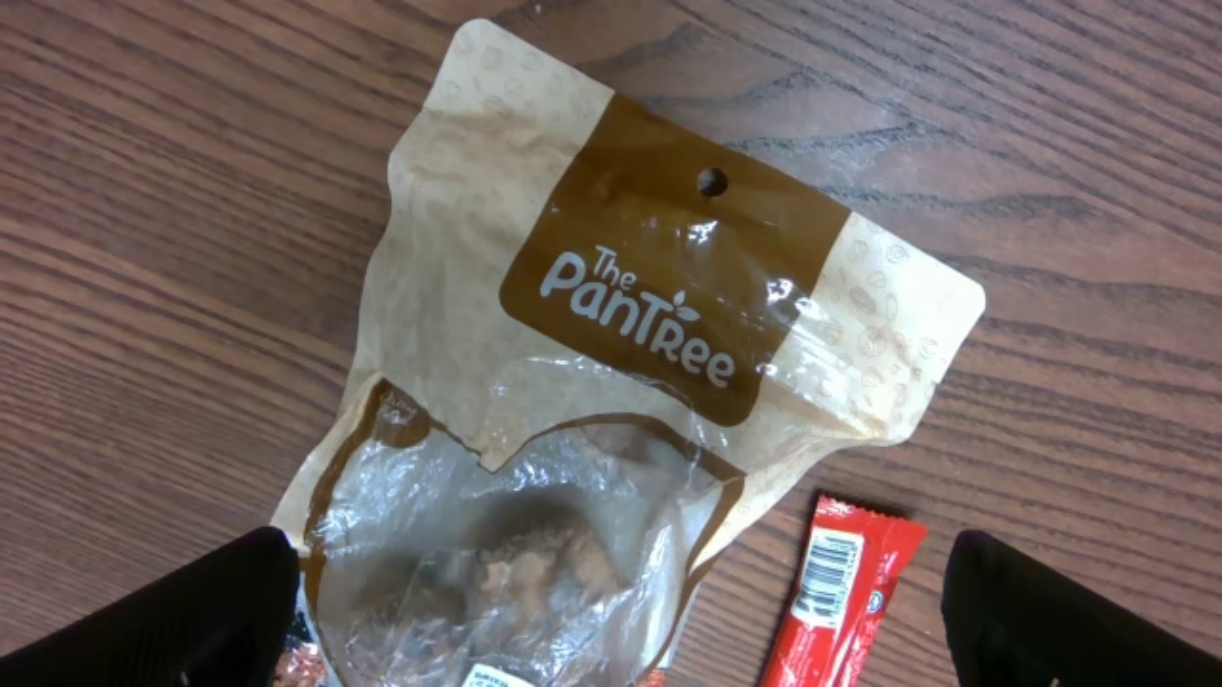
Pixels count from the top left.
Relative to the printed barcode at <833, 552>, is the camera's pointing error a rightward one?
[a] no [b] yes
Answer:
[a] no
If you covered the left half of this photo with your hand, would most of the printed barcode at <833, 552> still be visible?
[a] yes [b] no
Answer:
[a] yes
